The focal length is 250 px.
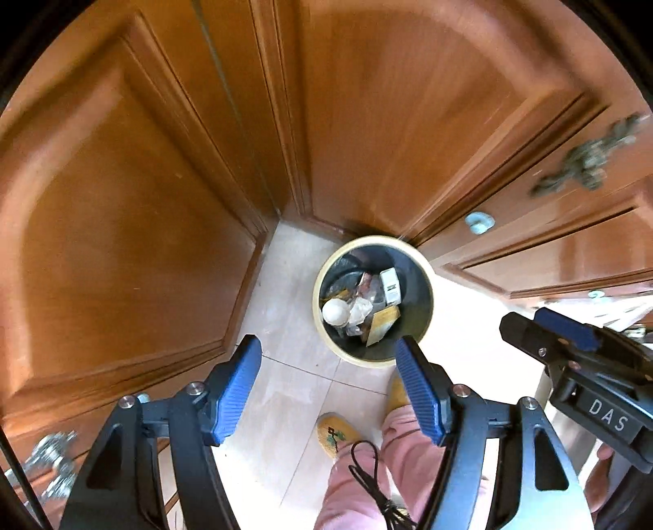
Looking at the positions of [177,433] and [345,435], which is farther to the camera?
[345,435]

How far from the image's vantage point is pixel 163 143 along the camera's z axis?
16.0 centimetres

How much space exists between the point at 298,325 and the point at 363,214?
0.340 meters

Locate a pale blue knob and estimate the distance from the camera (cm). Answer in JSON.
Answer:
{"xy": [480, 222], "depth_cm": 29.2}

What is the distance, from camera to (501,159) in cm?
17.6

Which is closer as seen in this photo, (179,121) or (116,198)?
(116,198)

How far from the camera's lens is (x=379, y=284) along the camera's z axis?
1.890 feet

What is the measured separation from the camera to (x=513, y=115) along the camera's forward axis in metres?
0.122

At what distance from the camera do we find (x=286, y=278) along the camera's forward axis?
2.140 ft

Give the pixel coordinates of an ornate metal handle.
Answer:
(591, 158)

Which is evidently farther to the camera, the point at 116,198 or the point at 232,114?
the point at 232,114

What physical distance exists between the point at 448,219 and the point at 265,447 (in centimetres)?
71.4

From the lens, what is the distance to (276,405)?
0.603m

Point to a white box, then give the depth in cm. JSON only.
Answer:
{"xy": [390, 285], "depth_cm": 55.0}

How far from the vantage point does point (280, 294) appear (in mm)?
647

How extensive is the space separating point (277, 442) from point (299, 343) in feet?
1.005

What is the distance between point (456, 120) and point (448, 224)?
202 mm

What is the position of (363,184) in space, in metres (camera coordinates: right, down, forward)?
(0.055, -0.131, 0.342)

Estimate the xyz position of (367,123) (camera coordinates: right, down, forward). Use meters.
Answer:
(0.043, -0.152, 0.217)

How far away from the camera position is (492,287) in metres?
0.526

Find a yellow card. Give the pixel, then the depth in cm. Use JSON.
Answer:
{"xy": [384, 322], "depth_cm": 54.4}
